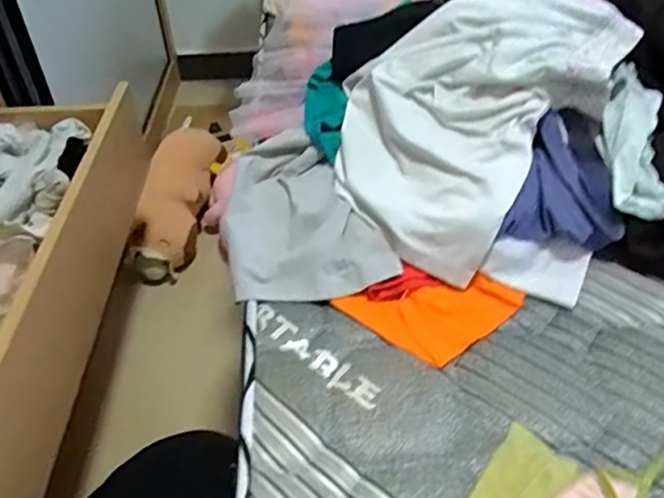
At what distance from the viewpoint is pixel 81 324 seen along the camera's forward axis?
81.3cm

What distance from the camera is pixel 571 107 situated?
67.1 centimetres

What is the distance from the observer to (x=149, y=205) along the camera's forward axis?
131.2 centimetres

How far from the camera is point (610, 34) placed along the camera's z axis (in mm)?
745

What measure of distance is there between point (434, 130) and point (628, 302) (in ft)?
0.889

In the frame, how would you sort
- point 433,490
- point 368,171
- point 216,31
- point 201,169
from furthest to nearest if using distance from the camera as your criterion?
1. point 216,31
2. point 201,169
3. point 368,171
4. point 433,490

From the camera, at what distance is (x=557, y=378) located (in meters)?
0.550

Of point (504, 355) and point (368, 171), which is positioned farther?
point (368, 171)

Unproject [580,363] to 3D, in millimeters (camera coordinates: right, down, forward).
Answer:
(231, 106, 562)

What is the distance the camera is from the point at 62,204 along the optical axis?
78.0 cm

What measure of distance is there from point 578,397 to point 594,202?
0.786 ft

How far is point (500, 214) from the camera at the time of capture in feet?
1.961

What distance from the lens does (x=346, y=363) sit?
56.8 centimetres

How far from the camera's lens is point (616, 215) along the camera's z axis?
65.5 cm

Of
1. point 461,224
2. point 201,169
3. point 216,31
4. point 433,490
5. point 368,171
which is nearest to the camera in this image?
point 433,490

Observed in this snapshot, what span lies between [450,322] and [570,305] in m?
0.122

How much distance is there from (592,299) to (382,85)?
33.6 centimetres

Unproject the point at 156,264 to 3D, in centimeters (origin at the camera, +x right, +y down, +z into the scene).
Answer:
(-39.6, 3.5, 132.3)

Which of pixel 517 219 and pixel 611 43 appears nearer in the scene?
pixel 517 219

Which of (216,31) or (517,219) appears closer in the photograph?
(517,219)

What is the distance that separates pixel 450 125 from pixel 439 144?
35mm

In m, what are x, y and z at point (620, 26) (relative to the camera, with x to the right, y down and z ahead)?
(0.356, -0.275, 0.740)

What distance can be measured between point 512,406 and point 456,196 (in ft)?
0.707
